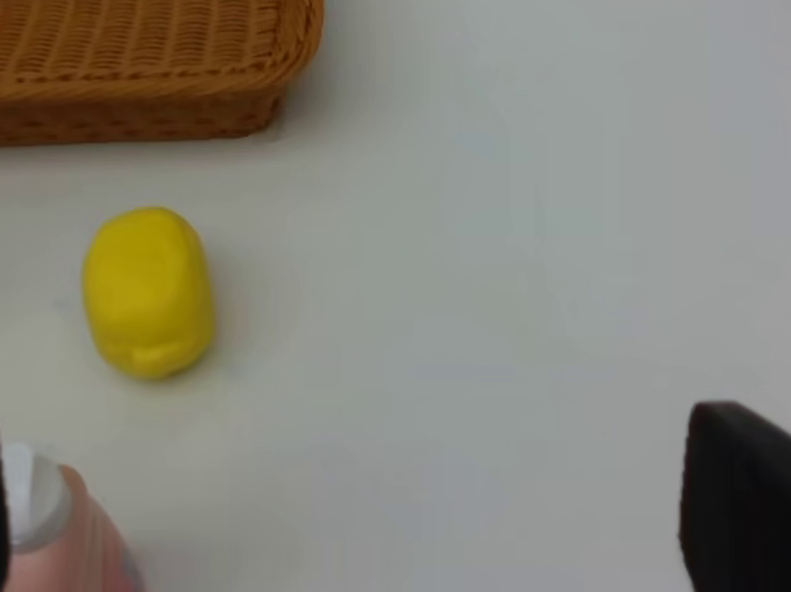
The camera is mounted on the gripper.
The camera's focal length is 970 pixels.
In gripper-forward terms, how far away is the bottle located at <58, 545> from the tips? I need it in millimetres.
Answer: 139 millimetres
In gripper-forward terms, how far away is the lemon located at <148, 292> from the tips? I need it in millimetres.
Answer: 268 millimetres
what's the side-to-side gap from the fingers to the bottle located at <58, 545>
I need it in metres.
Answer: 0.077 metres to the left
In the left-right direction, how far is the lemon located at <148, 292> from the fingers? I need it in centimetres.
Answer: 6.5 centimetres to the left
